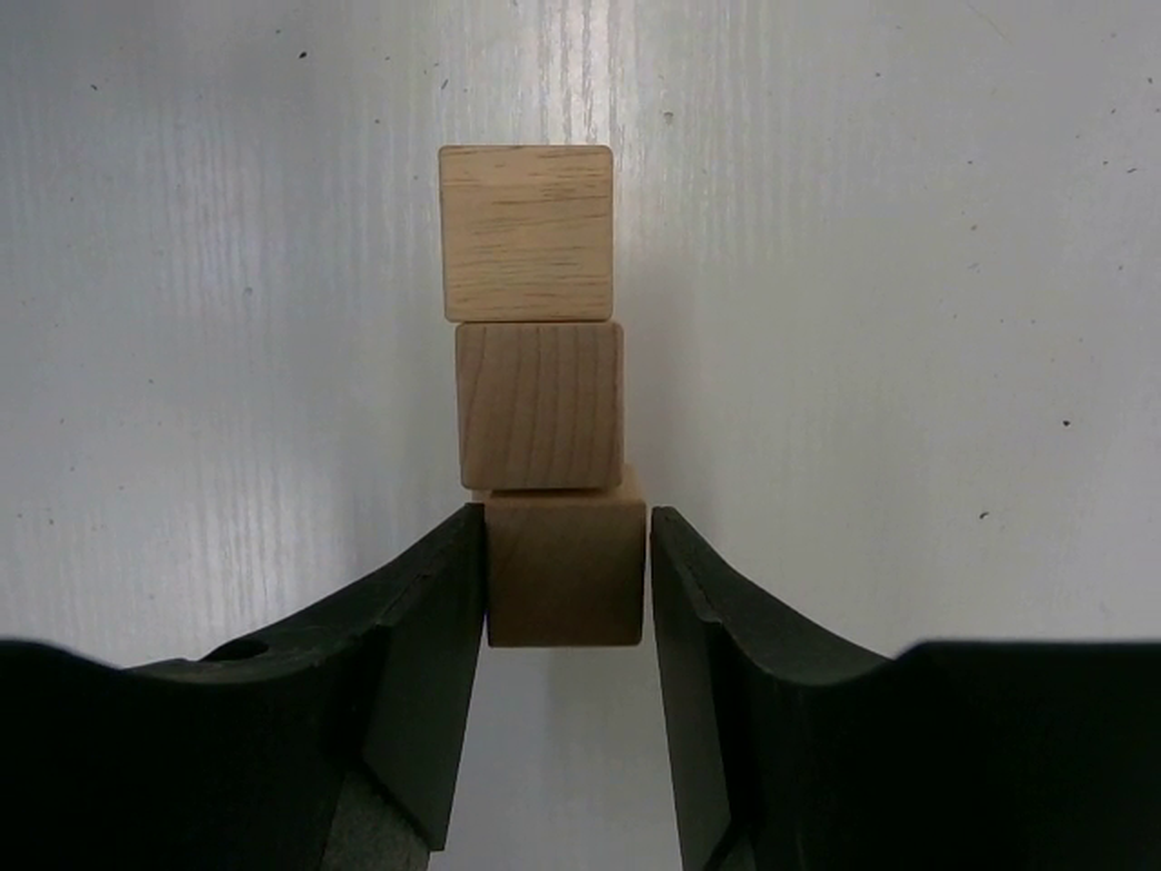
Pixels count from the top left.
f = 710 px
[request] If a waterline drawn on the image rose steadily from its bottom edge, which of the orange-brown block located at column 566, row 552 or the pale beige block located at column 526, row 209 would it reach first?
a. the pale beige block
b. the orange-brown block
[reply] b
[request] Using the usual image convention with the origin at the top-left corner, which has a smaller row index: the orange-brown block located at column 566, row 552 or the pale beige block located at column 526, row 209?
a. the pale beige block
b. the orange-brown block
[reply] a
